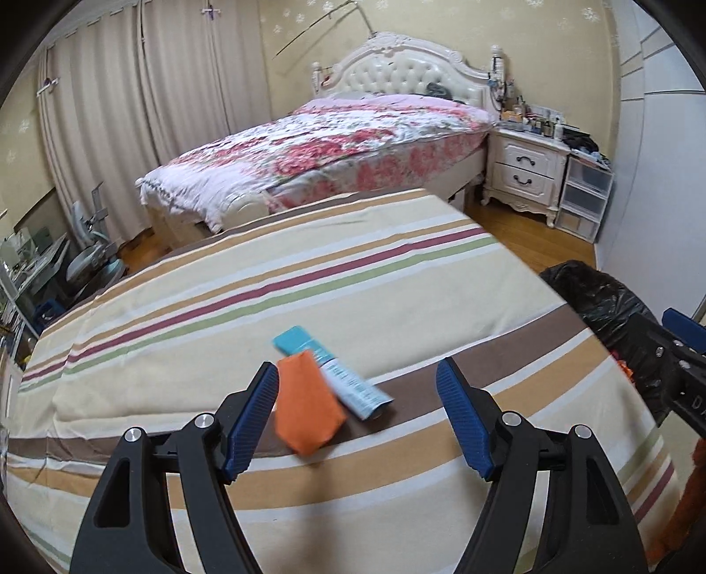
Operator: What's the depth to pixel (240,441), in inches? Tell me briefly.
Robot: Along the camera's viewing axis, pixel (240,441) is 2.8 inches out.
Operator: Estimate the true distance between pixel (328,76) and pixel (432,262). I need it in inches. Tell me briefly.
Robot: distance from pixel (328,76) to pixel (432,262) is roughly 114.2 inches
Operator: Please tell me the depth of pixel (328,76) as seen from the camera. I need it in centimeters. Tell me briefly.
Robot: Seen from the camera, pixel (328,76) lies at a depth of 206.9 centimeters.
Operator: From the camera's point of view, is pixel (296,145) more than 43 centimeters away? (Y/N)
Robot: Y
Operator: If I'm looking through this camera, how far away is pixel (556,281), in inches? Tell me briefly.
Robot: Pixel (556,281) sits 12.0 inches from the camera.
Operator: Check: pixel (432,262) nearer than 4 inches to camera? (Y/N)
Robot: N
